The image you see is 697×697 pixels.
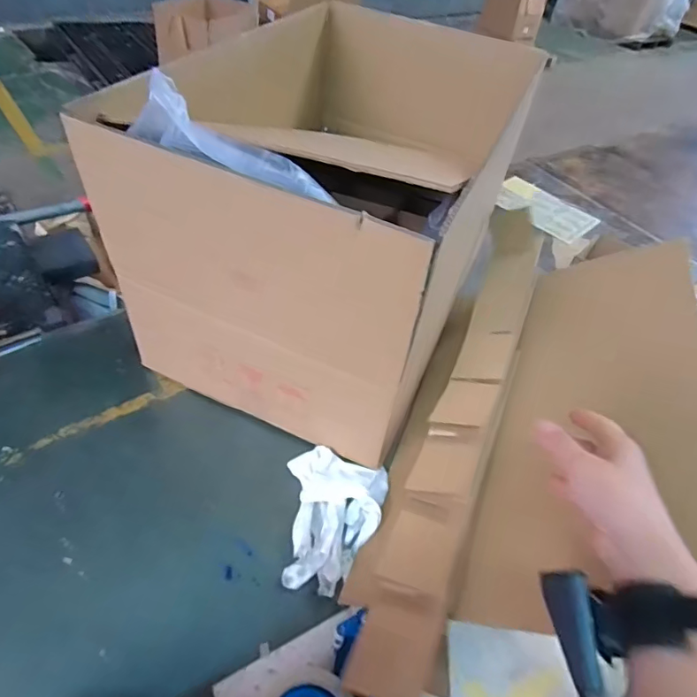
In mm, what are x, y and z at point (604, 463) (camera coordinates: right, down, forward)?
(184, 82, 353)

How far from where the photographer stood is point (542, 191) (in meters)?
1.234

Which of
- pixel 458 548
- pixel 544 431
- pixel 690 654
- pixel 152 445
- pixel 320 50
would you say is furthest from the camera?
pixel 320 50

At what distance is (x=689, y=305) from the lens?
1.950ft

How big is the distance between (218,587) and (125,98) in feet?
1.792

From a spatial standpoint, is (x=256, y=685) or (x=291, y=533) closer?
(x=256, y=685)

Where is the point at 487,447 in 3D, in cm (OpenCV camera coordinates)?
(16.3, 11.5, 57.7)

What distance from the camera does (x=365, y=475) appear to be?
647 millimetres

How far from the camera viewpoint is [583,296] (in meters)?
0.726

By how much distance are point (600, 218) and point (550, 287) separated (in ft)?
1.785

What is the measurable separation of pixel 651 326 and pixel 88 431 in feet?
2.462

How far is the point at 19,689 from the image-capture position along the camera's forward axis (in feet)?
1.626

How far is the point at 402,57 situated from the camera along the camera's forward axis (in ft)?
3.013

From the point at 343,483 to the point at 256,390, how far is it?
0.546 feet

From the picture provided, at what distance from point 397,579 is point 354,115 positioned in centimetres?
83.8

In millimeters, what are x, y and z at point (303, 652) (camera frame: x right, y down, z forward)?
(-47, 319, 531)

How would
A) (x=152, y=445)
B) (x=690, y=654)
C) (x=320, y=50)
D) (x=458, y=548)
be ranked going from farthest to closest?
1. (x=320, y=50)
2. (x=152, y=445)
3. (x=458, y=548)
4. (x=690, y=654)

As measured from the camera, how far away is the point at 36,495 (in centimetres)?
60.0

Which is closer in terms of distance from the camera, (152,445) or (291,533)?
(291,533)

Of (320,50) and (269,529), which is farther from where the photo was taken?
(320,50)

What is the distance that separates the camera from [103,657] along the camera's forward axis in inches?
20.38

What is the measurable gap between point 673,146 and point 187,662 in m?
1.895

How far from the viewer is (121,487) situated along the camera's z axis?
0.621m
